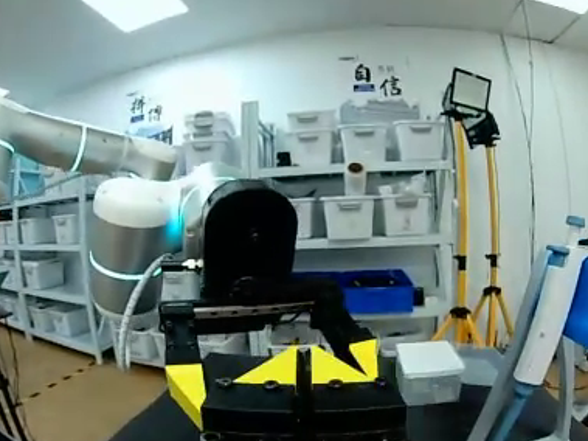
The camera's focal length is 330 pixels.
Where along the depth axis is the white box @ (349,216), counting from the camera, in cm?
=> 172.3 centimetres
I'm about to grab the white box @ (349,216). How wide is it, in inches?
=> 10.1 inches
